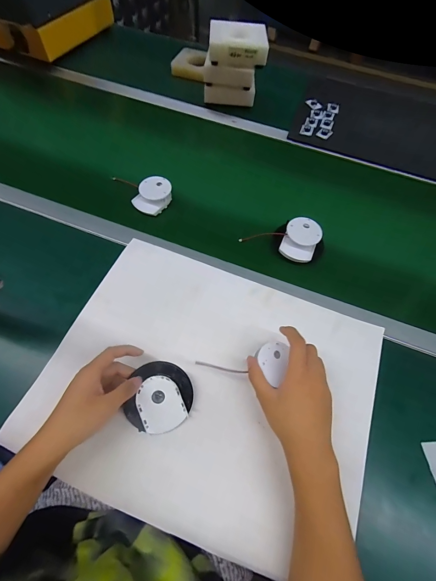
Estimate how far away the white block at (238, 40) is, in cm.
67.5
